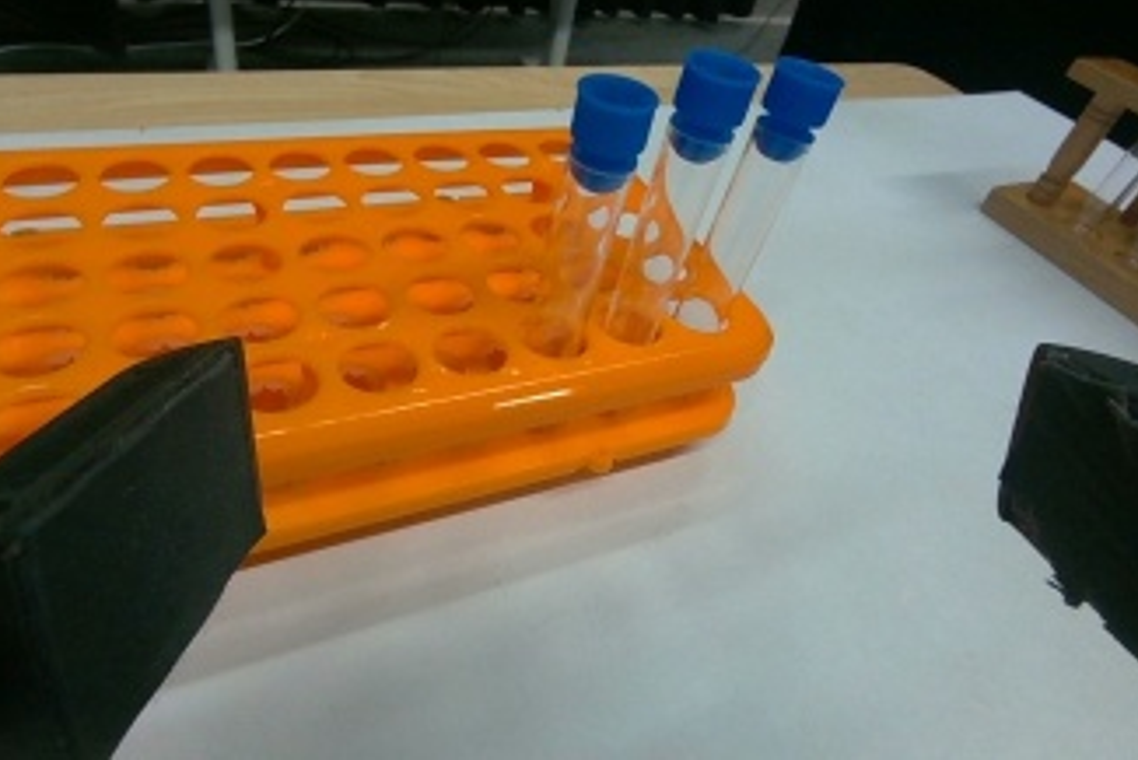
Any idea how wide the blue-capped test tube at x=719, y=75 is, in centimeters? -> 1.4 centimeters
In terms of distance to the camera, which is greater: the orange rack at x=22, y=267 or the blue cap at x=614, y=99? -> The orange rack
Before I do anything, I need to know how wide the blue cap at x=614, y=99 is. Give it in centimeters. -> 1.5 centimeters
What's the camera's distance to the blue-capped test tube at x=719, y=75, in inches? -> 6.0 inches
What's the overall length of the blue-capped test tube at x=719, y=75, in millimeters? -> 73 millimeters
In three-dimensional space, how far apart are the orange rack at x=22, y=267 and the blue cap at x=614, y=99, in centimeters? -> 14.4 centimeters
